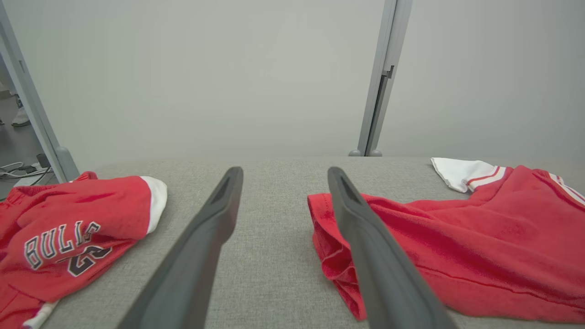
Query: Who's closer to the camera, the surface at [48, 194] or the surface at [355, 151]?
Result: The surface at [48, 194]
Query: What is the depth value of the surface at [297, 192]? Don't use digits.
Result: Thirty-one centimetres
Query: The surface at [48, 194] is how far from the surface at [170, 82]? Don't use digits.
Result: Forty-eight centimetres
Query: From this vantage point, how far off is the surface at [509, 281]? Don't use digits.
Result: Eighteen centimetres
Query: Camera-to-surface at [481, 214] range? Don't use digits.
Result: Twenty-three centimetres
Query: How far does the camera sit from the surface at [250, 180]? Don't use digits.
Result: Thirty-four centimetres
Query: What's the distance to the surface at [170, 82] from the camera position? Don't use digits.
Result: Sixty-one centimetres
